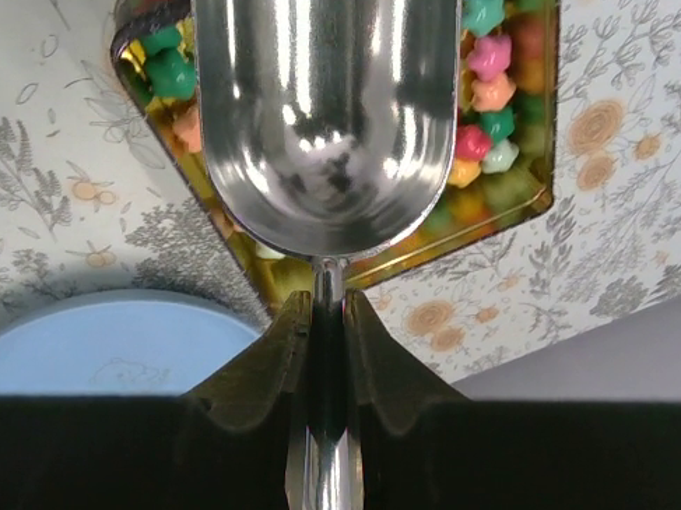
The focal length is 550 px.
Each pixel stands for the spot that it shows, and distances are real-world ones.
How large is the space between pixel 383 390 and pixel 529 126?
0.24m

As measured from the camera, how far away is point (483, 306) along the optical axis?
1.457ft

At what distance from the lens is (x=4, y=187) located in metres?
0.26

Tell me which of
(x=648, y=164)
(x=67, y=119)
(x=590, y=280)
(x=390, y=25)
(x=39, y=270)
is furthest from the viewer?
(x=590, y=280)

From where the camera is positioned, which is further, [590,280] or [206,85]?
[590,280]

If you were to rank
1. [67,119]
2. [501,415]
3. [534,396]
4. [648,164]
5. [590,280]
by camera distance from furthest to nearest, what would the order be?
[534,396] → [590,280] → [648,164] → [67,119] → [501,415]

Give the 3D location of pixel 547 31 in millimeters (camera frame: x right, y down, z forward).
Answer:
(93, -100, 241)

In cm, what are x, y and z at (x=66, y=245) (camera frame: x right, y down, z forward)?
(-14.6, -0.5, 29.0)

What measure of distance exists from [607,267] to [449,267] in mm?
157

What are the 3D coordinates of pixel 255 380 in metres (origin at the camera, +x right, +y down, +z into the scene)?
(-0.013, 0.019, 0.085)

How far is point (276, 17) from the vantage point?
11.3 cm

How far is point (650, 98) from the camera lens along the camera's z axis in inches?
13.46

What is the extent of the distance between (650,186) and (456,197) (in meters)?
0.19

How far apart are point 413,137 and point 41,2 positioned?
0.17 meters

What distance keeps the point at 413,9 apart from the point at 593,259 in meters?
0.38

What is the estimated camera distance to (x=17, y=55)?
0.719 ft

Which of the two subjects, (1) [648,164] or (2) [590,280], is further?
(2) [590,280]

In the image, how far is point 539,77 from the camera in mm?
262

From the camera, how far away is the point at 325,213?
0.418ft

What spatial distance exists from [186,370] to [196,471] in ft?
1.21

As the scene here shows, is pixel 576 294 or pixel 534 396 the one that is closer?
pixel 576 294

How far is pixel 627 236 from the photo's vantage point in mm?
438

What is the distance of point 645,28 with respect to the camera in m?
0.30
